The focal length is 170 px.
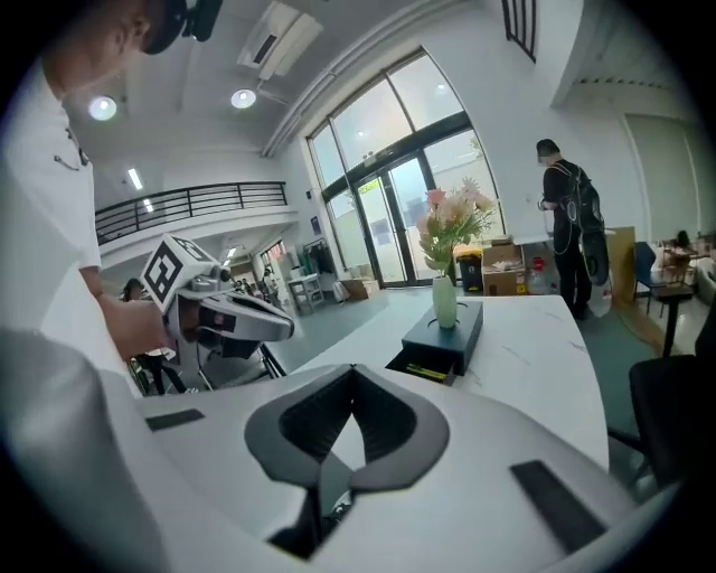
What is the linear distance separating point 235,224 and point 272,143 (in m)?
2.663

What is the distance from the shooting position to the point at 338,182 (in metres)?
3.613

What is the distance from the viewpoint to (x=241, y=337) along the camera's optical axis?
0.531 ft

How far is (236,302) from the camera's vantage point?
194 millimetres

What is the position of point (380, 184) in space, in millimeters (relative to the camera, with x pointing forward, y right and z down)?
(3064, 498, -1940)

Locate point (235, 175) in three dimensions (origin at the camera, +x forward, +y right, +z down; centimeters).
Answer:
(346.7, -318.7, -282.5)

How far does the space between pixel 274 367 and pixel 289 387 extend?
1551 millimetres

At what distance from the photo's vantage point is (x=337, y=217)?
4.015 metres

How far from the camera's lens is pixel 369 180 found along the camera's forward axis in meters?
3.189

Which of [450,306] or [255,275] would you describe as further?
[255,275]

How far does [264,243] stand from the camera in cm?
523.0

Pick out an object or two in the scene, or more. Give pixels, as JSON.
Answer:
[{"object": "person", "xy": [564, 223]}]

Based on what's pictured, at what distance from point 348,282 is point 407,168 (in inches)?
101.57

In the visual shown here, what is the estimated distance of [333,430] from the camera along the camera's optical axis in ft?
0.270

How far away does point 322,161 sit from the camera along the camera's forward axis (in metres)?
3.771

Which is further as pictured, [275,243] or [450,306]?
[275,243]

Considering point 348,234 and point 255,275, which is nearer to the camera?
point 348,234

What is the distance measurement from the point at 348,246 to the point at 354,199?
1.117 m
